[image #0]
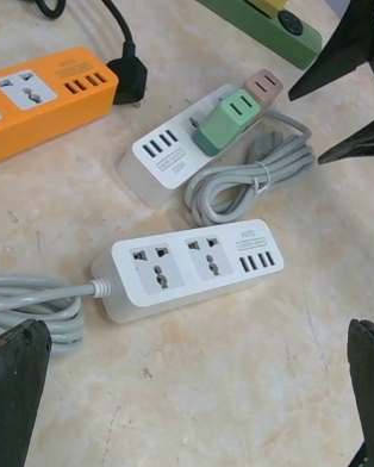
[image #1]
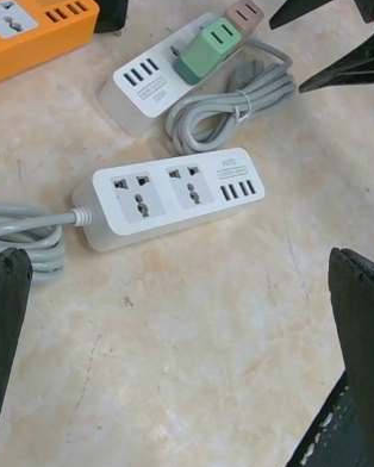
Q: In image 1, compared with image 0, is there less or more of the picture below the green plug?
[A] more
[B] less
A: A
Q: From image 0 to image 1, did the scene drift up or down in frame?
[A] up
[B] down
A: A
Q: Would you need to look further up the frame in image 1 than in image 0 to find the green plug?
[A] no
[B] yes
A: B
